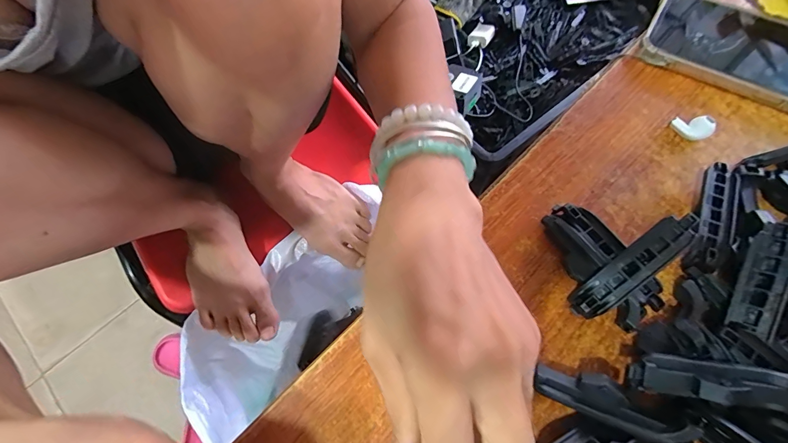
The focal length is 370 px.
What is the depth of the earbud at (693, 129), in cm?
25.9
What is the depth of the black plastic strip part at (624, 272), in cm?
20.2
